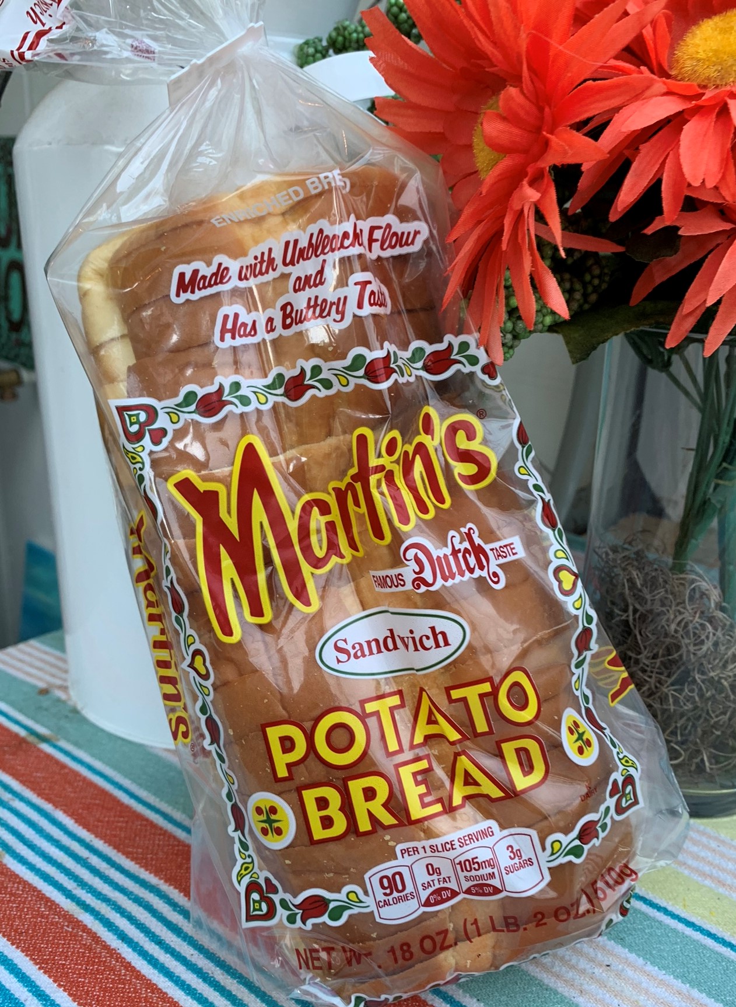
(1) Determine the length of the yellow flower center at (482, 146).
Options: 12 mm | 23 mm
Solution: 23 mm
(2) Determine the length of the printed nutrition facts panel at (458, 872).
Options: 207 mm | 27 mm | 53 mm | 104 mm
Solution: 53 mm
(3) Between the white ceramic canister at (65, 387) and the yellow flower center at (482, 146), how far is it?
Options: 212 mm | 385 mm
Solution: 212 mm
(4) how far the printed nutrition facts panel at (458, 872) from the green leaf at (610, 326)
Options: 113 mm | 174 mm
Solution: 174 mm
